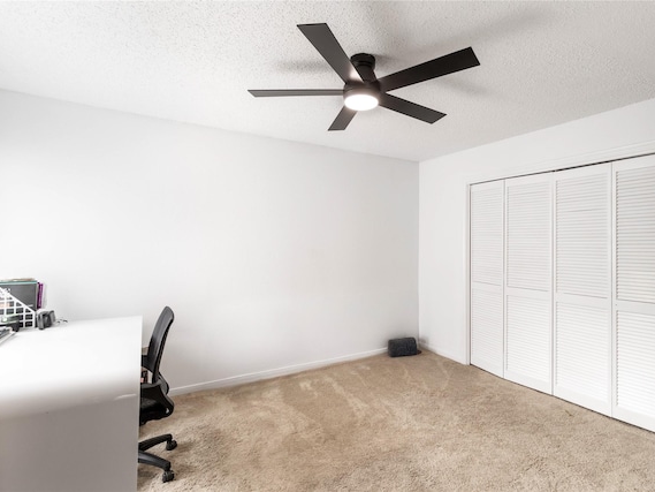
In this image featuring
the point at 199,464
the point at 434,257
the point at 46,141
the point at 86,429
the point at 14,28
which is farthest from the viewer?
the point at 434,257

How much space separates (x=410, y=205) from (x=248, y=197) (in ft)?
6.95

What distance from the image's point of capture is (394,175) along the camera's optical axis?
412 centimetres

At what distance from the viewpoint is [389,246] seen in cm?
410

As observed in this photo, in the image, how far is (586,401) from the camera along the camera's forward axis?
2.67m

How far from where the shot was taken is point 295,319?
3.53m

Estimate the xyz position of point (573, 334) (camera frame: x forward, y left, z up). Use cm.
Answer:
(277, -217, -78)

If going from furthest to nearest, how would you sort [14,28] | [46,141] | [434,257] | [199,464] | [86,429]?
[434,257]
[46,141]
[199,464]
[14,28]
[86,429]

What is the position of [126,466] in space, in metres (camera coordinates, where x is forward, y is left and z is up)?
(1.08, 0.64, -0.70)

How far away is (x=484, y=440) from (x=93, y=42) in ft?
11.3

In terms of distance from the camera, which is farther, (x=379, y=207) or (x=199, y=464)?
(x=379, y=207)

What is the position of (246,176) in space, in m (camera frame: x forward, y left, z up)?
(3.28, 0.79, 0.68)

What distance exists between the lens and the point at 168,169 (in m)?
2.95

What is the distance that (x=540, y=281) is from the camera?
3030 mm

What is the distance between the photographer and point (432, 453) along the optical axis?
214 cm

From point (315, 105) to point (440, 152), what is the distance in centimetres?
192

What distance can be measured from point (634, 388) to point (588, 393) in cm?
34

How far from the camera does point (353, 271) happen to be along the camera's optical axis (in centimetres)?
387

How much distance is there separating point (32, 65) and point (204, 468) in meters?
2.70

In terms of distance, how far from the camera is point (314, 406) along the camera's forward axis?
9.21ft

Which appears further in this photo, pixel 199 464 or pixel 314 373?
pixel 314 373

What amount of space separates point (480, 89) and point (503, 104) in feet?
1.19

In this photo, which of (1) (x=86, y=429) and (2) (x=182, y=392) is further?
(2) (x=182, y=392)
